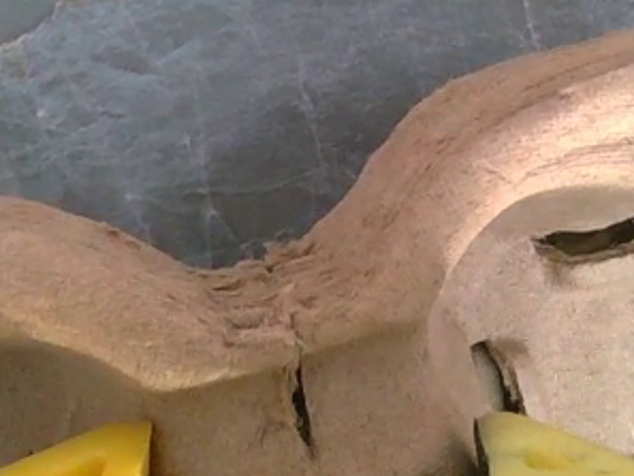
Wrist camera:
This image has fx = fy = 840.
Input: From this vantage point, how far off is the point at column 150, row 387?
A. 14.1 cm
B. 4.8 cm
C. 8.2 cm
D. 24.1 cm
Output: C. 8.2 cm
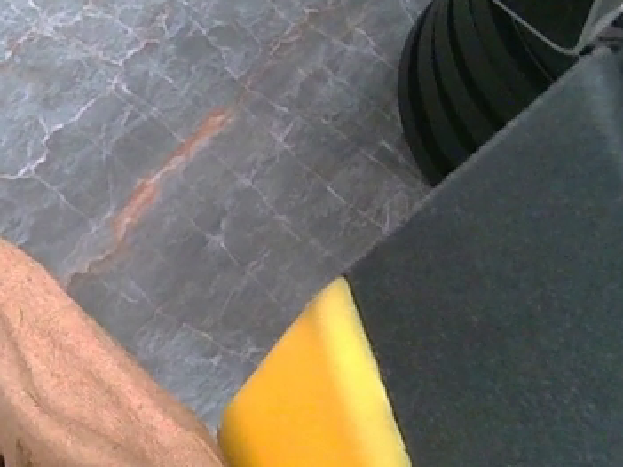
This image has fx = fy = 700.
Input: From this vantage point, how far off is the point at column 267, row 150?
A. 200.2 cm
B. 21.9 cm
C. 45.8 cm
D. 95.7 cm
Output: B. 21.9 cm
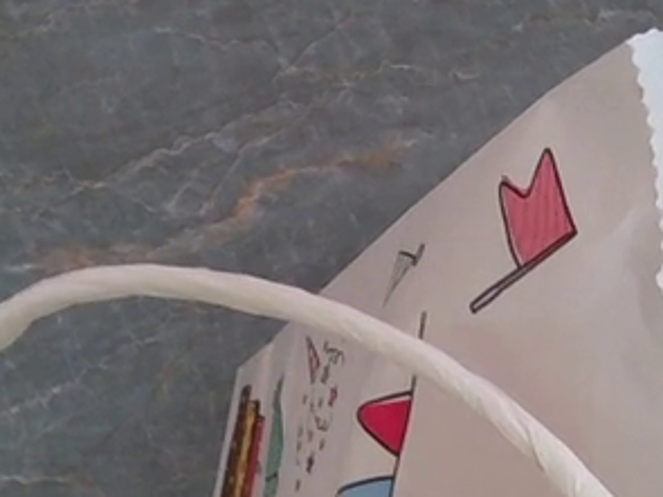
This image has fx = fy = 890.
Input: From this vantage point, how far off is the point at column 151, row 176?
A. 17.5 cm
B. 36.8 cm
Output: B. 36.8 cm
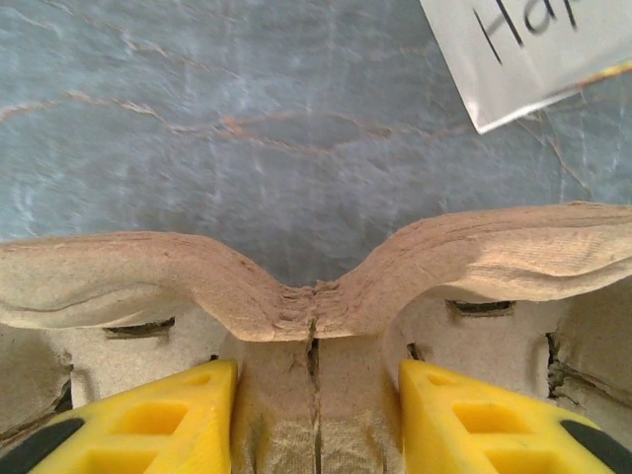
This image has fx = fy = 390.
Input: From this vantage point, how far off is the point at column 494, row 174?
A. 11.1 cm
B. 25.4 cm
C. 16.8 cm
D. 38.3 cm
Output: C. 16.8 cm
